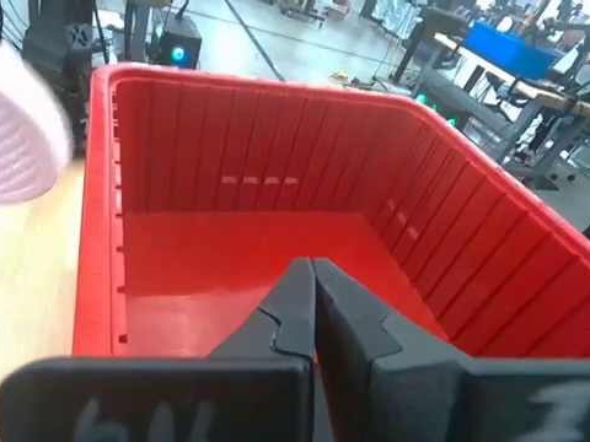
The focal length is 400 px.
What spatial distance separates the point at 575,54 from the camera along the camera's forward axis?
3.451 metres

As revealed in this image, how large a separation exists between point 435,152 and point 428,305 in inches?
8.22

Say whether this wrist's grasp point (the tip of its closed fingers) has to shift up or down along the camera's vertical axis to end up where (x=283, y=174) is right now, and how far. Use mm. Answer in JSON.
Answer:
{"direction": "up", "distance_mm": 86}

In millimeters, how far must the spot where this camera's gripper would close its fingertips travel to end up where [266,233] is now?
485

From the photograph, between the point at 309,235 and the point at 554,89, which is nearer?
the point at 309,235

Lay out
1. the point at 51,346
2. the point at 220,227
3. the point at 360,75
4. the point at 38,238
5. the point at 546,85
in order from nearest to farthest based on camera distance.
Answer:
the point at 51,346, the point at 38,238, the point at 220,227, the point at 546,85, the point at 360,75

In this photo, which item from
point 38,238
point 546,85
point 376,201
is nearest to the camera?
point 38,238

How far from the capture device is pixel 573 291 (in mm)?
394

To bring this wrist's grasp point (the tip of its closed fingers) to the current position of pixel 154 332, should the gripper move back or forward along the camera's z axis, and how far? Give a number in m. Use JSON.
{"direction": "forward", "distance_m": 0.305}

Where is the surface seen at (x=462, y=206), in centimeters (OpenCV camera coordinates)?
(20.8, -1.8, 51.2)

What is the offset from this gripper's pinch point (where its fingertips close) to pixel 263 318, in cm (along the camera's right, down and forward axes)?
(-0.9, -0.1, -3.8)

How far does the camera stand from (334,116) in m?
0.556

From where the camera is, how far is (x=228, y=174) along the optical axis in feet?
1.828

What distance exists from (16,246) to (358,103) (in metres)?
0.468

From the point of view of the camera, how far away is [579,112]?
3.384 m

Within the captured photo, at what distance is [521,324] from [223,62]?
12.490ft

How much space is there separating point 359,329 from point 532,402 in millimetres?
33

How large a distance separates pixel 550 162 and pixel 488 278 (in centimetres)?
382.4

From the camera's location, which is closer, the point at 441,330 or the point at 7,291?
the point at 7,291

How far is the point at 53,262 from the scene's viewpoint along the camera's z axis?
0.447 meters

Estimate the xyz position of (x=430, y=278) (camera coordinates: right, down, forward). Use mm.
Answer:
(185, 78, 561)

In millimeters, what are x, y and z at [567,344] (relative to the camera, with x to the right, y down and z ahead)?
(260, 118, 399)

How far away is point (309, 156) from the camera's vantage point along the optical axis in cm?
58.7

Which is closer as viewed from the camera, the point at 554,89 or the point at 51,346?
the point at 51,346

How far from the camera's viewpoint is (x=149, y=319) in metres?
0.423

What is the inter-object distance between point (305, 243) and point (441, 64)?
3.953 meters

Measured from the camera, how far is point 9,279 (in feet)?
1.346
